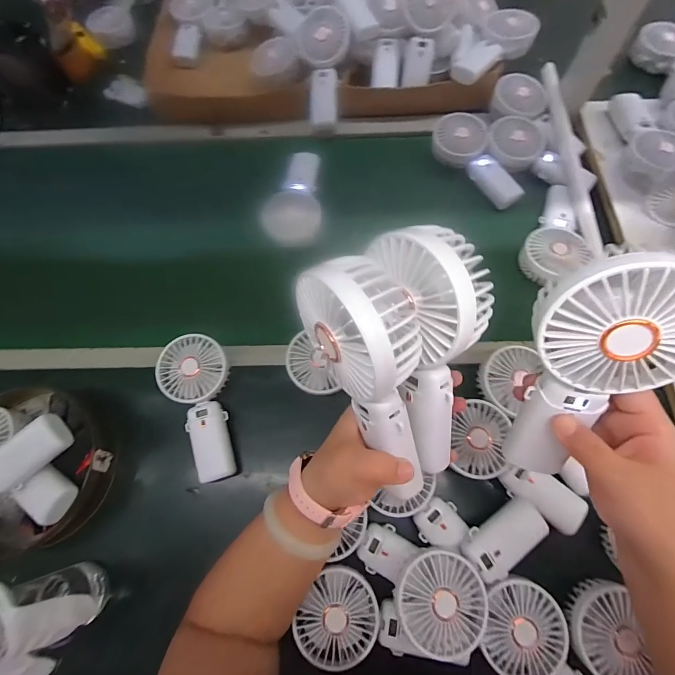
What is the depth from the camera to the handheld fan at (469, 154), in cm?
62.2
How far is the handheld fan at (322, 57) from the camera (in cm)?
66.2
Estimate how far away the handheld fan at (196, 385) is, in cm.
48.2
